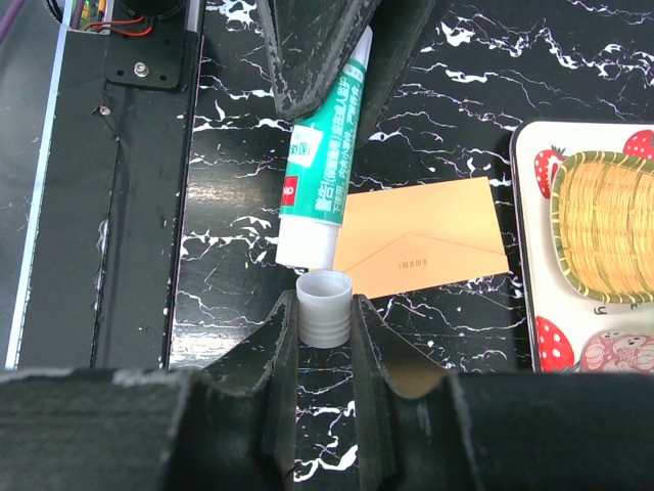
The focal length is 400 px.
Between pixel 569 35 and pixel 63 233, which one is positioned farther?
pixel 569 35

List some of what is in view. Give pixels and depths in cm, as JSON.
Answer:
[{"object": "orange-tan envelope", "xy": [430, 243], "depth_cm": 42.8}, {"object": "green-and-white glue stick", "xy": [323, 169], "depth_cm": 11.2}, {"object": "strawberry-print tray", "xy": [523, 205], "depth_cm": 45.3}]

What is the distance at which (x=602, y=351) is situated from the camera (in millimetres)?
413

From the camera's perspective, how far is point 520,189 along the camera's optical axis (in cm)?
44.7

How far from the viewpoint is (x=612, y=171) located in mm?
451

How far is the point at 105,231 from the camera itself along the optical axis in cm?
37.2

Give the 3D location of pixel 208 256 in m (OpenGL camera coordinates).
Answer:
(-0.118, -0.006, -0.388)

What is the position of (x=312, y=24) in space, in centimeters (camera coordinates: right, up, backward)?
(-0.5, 6.1, -10.7)

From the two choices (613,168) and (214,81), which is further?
(613,168)

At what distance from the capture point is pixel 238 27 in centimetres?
42.8

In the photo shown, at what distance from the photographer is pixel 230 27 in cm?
42.6

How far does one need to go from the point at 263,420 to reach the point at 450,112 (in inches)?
18.21

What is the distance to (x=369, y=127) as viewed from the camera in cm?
12.9

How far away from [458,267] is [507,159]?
0.478 ft

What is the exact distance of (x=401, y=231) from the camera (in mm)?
424

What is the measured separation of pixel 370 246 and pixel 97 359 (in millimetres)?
277

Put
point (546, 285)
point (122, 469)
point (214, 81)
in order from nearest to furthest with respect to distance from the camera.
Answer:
point (122, 469) → point (214, 81) → point (546, 285)

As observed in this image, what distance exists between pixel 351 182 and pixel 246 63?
0.168 metres
